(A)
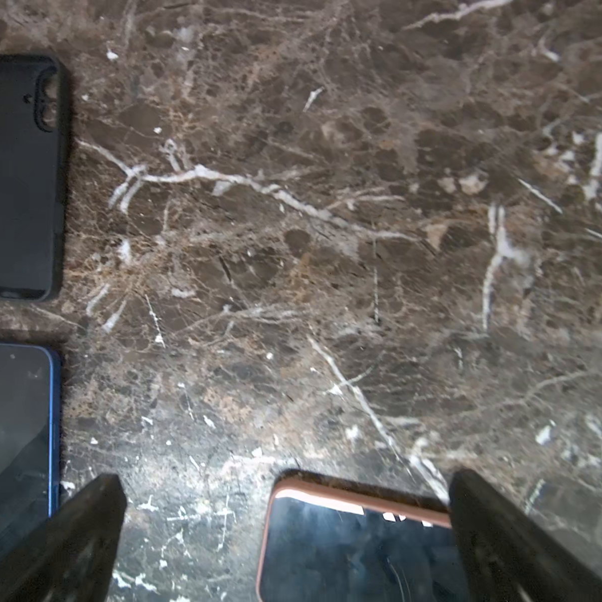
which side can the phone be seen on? left
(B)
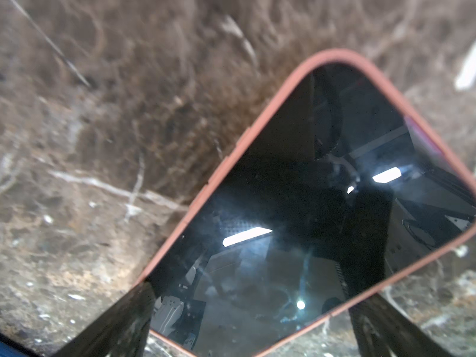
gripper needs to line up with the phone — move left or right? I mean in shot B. right
